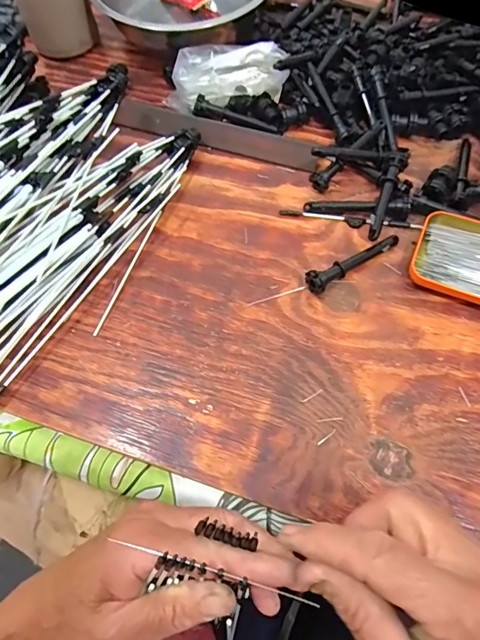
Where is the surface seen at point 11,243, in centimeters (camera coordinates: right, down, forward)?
(-18.4, -6.1, 35.0)

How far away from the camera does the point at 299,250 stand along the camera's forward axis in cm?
40.2

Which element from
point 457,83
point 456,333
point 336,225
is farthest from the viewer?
point 457,83

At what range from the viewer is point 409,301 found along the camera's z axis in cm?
37.3

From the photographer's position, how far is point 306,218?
41.6cm

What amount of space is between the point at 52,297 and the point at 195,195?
0.170 meters

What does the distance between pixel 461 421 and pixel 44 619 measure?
0.296 m

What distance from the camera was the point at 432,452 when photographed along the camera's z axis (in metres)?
0.316

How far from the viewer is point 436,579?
0.586ft

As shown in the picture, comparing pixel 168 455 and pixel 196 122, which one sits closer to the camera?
pixel 168 455

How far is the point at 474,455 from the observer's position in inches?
12.36

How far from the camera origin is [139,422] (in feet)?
1.096

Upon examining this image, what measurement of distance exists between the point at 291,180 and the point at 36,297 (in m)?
0.265

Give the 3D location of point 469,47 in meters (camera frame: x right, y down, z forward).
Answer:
(0.252, -0.300, 0.480)

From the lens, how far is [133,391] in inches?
13.66

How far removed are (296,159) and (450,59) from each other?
0.748 ft

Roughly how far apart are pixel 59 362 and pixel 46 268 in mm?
79

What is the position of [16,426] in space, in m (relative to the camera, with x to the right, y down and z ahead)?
(-0.181, 0.087, 0.353)

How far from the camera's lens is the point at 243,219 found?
1.373ft

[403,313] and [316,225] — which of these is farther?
[316,225]

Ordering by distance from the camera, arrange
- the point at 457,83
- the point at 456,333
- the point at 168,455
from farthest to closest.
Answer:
1. the point at 457,83
2. the point at 456,333
3. the point at 168,455

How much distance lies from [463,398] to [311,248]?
0.582ft

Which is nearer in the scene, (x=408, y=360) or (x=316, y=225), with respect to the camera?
(x=408, y=360)
